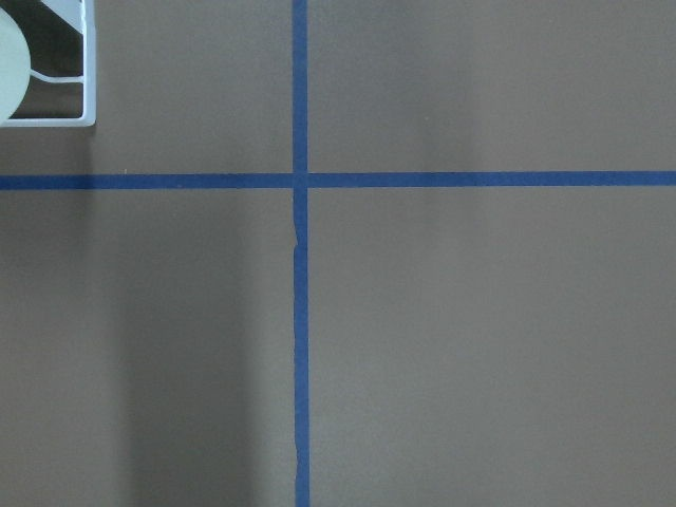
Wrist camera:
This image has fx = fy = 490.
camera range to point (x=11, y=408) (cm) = 33
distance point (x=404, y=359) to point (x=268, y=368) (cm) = 9
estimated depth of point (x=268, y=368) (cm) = 33
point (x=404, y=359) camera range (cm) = 34
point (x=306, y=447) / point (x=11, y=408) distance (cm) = 20
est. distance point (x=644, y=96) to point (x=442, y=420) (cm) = 26
